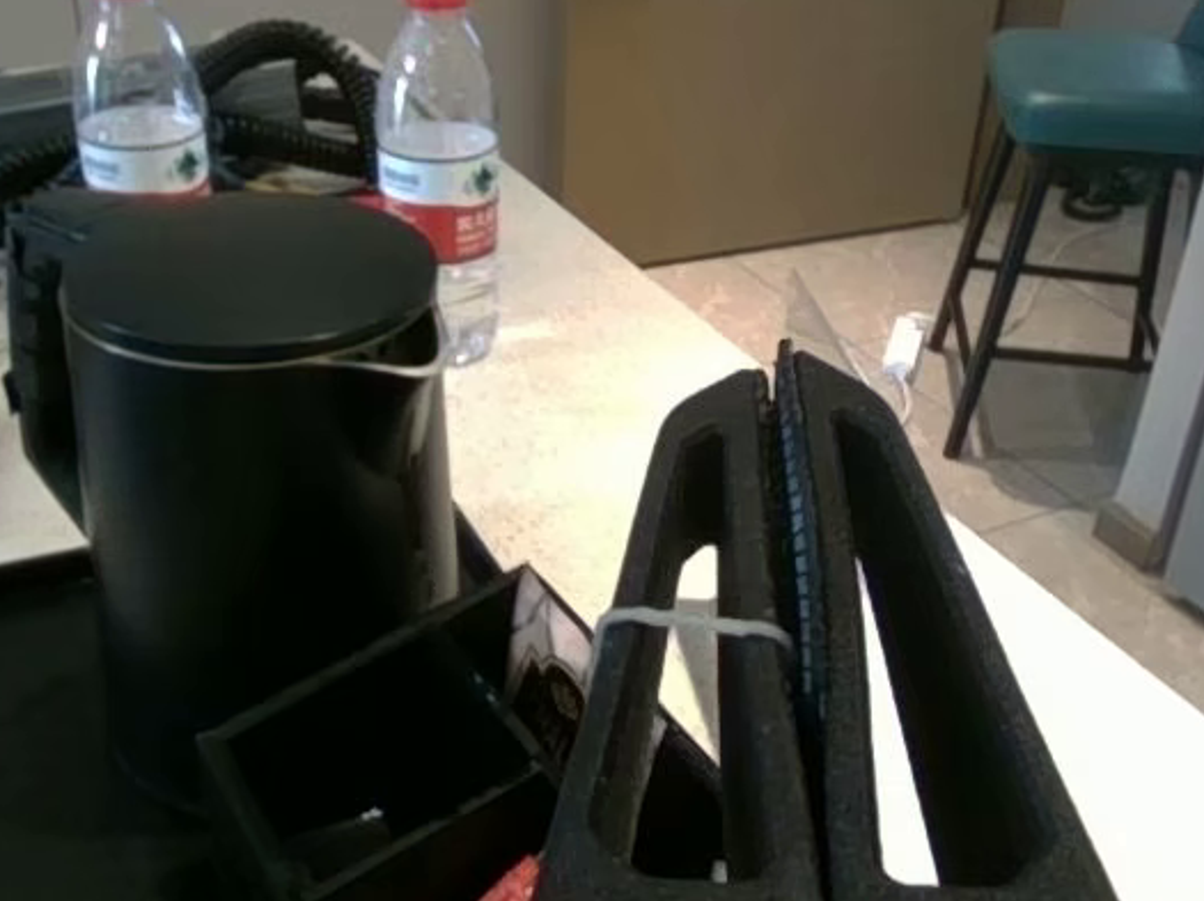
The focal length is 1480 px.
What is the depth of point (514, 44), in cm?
262.4
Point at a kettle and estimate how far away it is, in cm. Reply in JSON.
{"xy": [255, 445], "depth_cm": 44.6}
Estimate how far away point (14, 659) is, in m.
0.581
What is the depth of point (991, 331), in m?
2.139
